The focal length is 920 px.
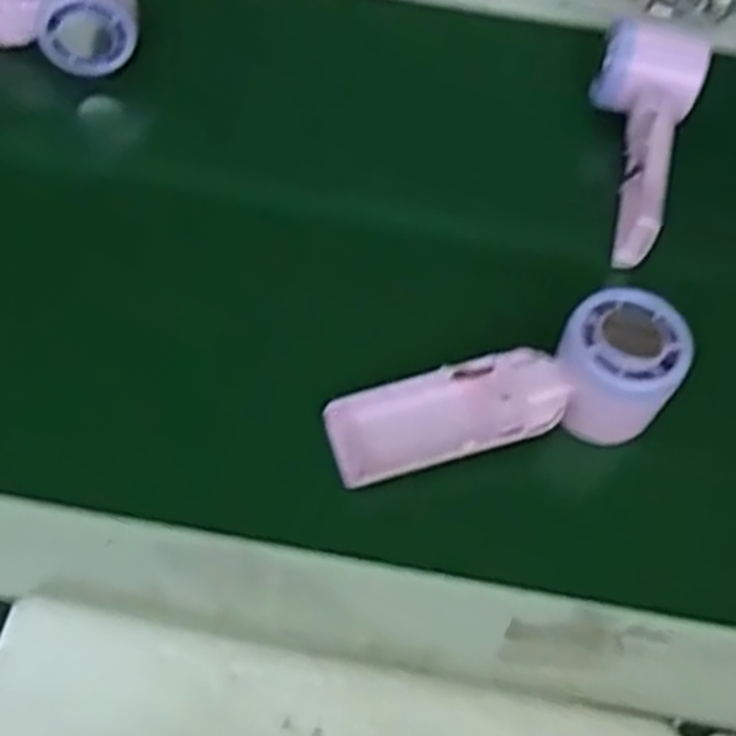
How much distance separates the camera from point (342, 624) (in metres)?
0.392

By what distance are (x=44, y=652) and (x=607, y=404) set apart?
263 mm

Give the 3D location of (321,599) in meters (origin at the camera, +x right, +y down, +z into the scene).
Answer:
(-0.020, 0.099, 0.400)

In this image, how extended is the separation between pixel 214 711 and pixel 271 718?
0.86 inches

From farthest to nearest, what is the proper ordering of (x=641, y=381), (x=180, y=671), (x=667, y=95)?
(x=667, y=95) → (x=641, y=381) → (x=180, y=671)

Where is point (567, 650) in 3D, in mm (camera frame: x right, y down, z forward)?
(84, 119, 393)

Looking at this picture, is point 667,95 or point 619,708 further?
point 667,95

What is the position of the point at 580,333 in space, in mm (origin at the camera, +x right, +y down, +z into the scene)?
(97, -16, 423)

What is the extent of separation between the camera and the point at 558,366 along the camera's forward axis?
0.432 meters

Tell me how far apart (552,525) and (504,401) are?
83mm

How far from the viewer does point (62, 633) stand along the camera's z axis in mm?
368

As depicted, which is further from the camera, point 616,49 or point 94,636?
point 616,49

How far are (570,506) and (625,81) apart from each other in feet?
0.813

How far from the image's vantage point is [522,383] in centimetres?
43.4

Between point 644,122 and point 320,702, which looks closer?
point 320,702

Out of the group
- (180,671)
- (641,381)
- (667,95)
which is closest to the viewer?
(180,671)

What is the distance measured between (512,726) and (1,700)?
0.197 meters

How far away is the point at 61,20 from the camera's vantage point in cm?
52.3

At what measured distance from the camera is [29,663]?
36.0 centimetres

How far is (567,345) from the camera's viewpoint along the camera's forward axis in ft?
1.403

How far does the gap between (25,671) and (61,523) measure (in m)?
0.071

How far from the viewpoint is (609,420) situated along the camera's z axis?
433 mm

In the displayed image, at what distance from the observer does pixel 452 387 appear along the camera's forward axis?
0.438 metres
